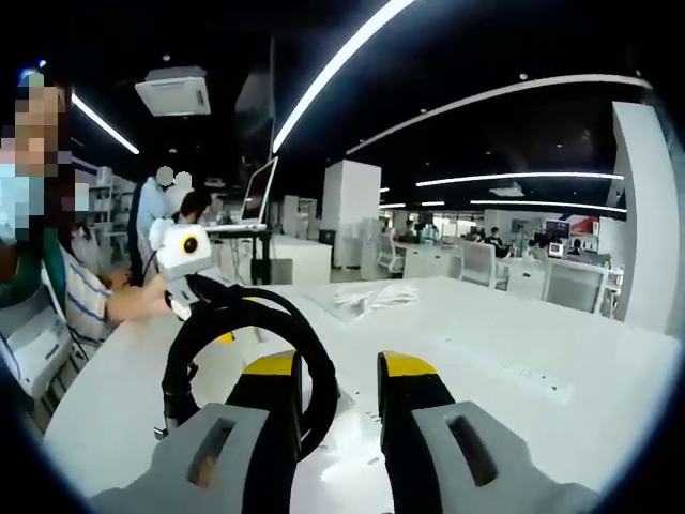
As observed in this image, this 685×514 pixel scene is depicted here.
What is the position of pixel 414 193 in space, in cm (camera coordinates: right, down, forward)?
(185.6, -159.7, 535.6)

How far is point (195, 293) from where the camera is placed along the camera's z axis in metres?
0.238

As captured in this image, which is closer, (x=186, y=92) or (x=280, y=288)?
(x=280, y=288)

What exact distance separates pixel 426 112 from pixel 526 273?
8.314 feet

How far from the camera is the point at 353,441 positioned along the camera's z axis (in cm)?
15.7

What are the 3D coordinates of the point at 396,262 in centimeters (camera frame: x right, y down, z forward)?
(83.5, 9.3, 334.9)

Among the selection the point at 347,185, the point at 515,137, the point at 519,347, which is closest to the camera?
the point at 519,347

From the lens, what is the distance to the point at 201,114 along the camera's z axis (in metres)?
2.453

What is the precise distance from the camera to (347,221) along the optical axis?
474.1 cm

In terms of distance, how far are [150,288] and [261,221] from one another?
526mm

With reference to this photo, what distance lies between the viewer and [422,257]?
2.848 meters

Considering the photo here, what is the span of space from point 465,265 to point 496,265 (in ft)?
1.182

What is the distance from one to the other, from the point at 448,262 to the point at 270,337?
2504 millimetres

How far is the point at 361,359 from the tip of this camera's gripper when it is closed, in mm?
213

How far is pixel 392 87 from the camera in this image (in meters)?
2.292

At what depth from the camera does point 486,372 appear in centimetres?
26.2

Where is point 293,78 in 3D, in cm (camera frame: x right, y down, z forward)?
(-61.1, -231.0, 223.2)

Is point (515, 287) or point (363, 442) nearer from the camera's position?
point (363, 442)

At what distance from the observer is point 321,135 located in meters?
3.984

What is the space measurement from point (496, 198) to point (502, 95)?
3.115m

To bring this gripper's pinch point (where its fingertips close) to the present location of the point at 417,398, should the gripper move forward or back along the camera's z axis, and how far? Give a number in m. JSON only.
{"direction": "back", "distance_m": 0.061}

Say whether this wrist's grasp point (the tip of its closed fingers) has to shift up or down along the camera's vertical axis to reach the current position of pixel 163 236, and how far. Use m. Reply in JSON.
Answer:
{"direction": "up", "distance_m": 0.082}

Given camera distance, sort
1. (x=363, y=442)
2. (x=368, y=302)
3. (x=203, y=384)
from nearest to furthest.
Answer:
(x=363, y=442)
(x=203, y=384)
(x=368, y=302)

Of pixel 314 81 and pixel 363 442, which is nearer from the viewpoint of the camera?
pixel 363 442

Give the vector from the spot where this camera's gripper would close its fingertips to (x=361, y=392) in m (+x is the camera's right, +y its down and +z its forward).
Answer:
(0.012, 0.103, 0.103)

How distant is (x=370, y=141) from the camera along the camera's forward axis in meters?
3.951

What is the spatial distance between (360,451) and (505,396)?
20.6 centimetres
